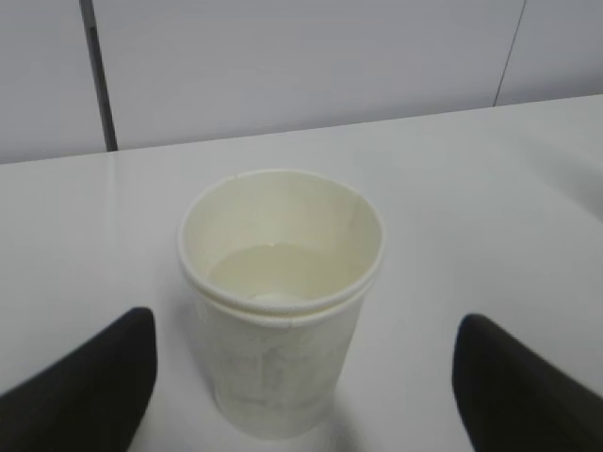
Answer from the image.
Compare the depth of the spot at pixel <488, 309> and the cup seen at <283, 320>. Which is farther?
the spot at pixel <488, 309>
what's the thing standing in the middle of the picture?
it's a white cup with a wide rim.
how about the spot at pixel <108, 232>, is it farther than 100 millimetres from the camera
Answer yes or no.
yes
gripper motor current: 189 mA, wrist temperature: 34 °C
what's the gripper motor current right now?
189 mA
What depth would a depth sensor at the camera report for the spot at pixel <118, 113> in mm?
348 millimetres
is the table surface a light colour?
yes, it's pale
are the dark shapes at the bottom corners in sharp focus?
no, they're blurry
